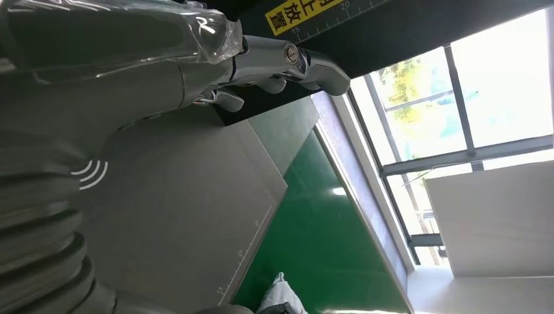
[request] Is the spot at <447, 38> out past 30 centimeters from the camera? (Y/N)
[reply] N
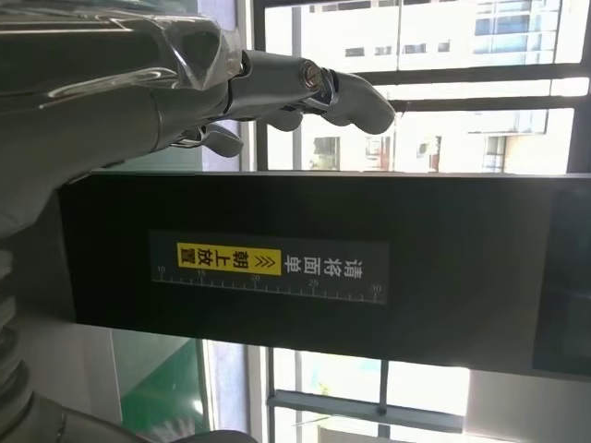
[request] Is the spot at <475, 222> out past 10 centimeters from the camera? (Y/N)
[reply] Y
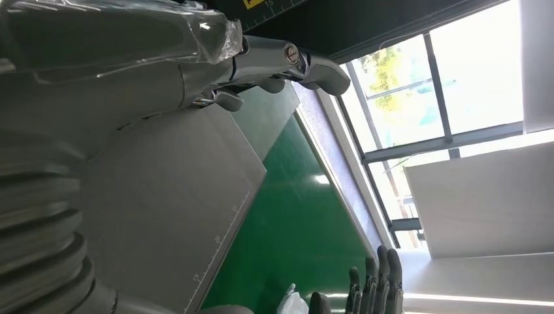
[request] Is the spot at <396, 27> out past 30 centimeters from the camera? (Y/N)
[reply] N
